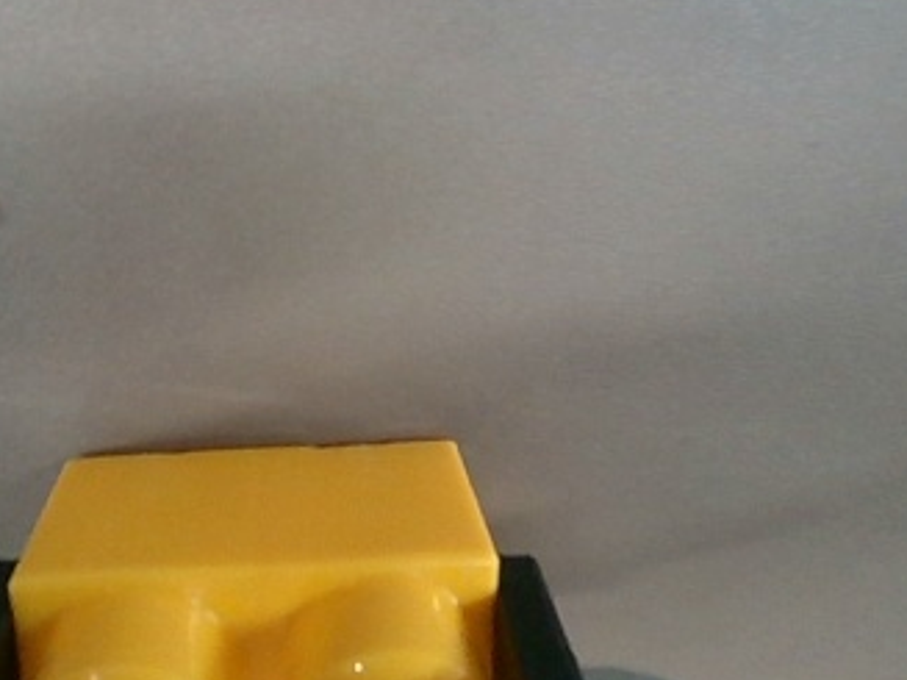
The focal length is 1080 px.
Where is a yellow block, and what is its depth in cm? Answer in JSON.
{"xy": [256, 562], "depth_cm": 13.7}
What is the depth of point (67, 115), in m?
0.17
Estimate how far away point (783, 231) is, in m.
0.17
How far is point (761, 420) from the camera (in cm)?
18.0
